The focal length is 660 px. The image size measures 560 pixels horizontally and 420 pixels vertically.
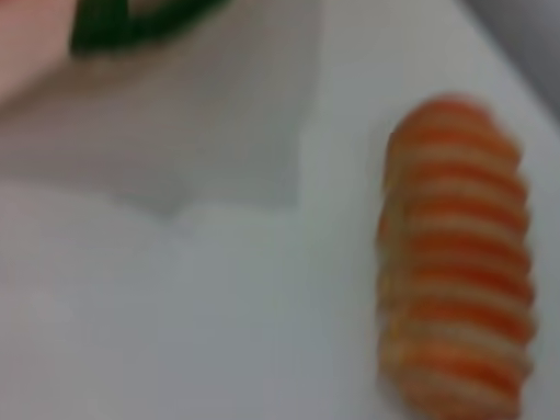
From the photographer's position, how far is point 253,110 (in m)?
0.326

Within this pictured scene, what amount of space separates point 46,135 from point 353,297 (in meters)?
0.154

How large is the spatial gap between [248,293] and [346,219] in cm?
6.0

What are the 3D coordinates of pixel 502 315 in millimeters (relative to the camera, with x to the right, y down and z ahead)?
(85, 40, 256)

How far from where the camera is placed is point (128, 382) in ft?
0.826

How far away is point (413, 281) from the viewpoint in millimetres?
266

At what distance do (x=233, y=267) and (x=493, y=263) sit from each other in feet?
0.347

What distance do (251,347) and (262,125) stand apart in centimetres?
11.1

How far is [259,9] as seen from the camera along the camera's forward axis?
0.359 meters

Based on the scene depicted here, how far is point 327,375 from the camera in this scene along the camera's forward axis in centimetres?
26.7

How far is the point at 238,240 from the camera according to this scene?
29.0 centimetres

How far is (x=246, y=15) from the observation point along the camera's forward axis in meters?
0.355

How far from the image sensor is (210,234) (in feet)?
0.948

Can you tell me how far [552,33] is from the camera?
39.1 cm

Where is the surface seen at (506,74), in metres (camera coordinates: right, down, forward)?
(0.124, -0.074, 0.369)

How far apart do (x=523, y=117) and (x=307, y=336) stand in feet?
0.571

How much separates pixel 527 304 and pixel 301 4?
0.650ft

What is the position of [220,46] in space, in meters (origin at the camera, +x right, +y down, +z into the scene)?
(-0.030, -0.084, 0.342)
